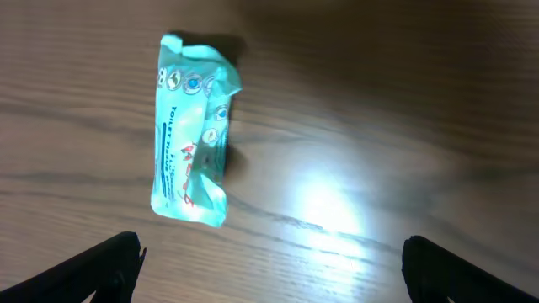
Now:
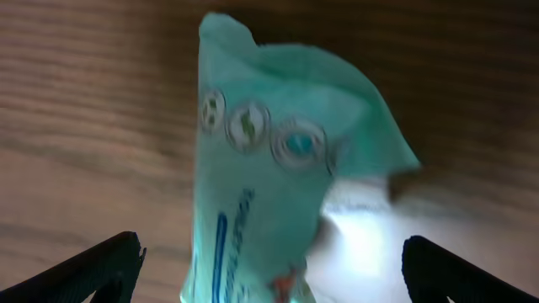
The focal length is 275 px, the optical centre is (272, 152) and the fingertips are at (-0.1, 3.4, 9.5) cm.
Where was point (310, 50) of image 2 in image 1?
[204, 46]
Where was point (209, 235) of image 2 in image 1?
[159, 136]
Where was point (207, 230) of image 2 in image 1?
[159, 134]
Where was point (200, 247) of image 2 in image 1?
[155, 146]
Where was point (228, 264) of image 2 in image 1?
[166, 147]
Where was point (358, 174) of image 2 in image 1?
[219, 94]
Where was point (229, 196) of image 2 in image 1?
[166, 112]
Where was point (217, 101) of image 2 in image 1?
[164, 71]
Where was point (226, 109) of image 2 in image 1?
[167, 74]
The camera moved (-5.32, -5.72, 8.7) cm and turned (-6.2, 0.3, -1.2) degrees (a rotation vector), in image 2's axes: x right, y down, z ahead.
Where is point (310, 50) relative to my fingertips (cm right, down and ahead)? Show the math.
Match in image 1: (204, 46)
Lens distortion: small
Without the rotation = (204, 46) rotated by (6.2, -0.3, 1.2) degrees = (202, 8)
Parallax in x = 202 - 310 = -108 px
Pixels from centre = 202 - 272 = -70 px
Depth = (focal length · move right - pixels from centre · move ahead) / parallax = (275 · (-5.32) - (-70) · 8.7) / (-108) = (-1463 - (-609)) / (-108) = -854 / (-108) = 7.9 cm
Right of the camera = (x - centre x) · depth / focal length = (310 - 272) · 7.9 / 275 = 1.1 cm
Down from the camera = (y - centre y) · depth / focal length = (50 - 152) · 7.9 / 275 = -2.9 cm
From the fingertips = (right, down, depth) - fingertips = (1.1, -2.9, 7.9) - (-0.1, 3.4, 9.5) = (1.2, -6.3, -1.6) cm
If I closed now, would that point be between the fingertips? no
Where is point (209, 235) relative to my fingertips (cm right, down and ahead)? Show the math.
Match in image 1: (159, 136)
Lens distortion: small
Without the rotation = (159, 136) rotated by (6.2, -0.3, 1.2) degrees = (157, 103)
Parallax in y = 103 - 235 = -132 px
Pixels from centre = 103 - 152 = -49 px
Depth = (focal length · move down - pixels from centre · move ahead) / parallax = (275 · (-5.72) - (-49) · 8.7) / (-132) = (-1573 - (-426.3)) / (-132) = -1146.7 / (-132) = 8.7 cm
Right of the camera = (x - centre x) · depth / focal length = (209 - 272) · 8.7 / 275 = -2.0 cm
Down from the camera = (y - centre y) · depth / focal length = (235 - 152) · 8.7 / 275 = 2.6 cm
From the fingertips = (right, down, depth) - fingertips = (-2.0, 2.6, 8.7) - (-0.1, 3.4, 9.5) = (-1.9, -0.8, -0.8) cm
If I closed now, would that point be between the fingertips? maybe
